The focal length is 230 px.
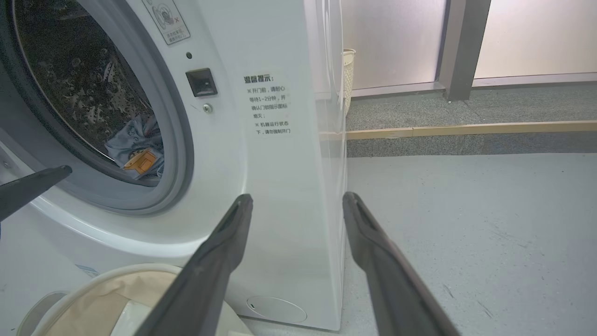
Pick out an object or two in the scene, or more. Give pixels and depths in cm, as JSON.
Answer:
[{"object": "washing machine", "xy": [280, 186], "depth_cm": 21.9}]

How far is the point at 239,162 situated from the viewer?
0.23 metres

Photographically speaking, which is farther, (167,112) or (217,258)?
(167,112)

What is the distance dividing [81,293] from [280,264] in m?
0.34

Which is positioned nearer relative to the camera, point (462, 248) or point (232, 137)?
point (232, 137)

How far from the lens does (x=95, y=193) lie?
0.35 meters

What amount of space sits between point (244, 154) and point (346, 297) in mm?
423

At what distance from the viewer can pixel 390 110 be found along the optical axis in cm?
93.4

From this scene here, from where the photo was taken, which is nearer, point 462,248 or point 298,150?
point 298,150

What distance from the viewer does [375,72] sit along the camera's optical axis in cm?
104.4

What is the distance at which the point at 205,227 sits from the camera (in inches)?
12.52

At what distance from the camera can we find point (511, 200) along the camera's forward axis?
61.9 cm

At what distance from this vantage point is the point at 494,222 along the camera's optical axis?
0.58 meters

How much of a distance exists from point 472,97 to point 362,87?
1.483ft

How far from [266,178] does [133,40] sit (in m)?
0.16

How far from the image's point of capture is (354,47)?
39.25 inches

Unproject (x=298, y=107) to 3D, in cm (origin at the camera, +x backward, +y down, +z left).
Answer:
(-17.1, -4.5, -0.2)

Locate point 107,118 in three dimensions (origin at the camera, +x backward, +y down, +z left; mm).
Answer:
(-495, -109, 415)
